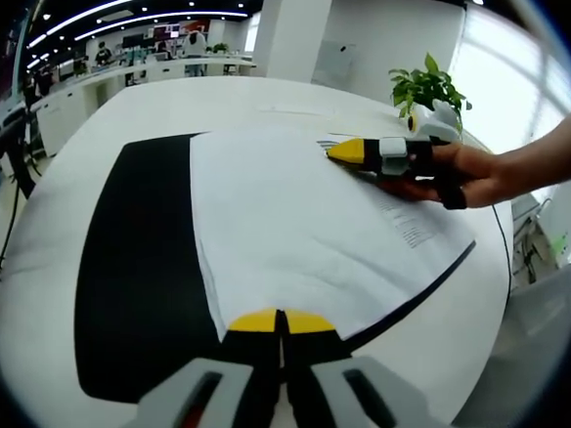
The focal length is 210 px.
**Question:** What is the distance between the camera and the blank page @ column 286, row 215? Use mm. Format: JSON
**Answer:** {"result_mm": 184}

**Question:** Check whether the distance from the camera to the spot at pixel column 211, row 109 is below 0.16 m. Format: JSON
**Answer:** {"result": false}

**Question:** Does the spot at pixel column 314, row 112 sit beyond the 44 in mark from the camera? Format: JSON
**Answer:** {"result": false}

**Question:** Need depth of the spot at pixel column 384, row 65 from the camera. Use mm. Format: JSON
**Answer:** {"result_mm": 1964}

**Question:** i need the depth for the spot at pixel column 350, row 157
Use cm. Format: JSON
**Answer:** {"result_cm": 22.5}

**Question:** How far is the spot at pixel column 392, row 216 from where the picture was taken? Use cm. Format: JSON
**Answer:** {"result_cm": 21.1}

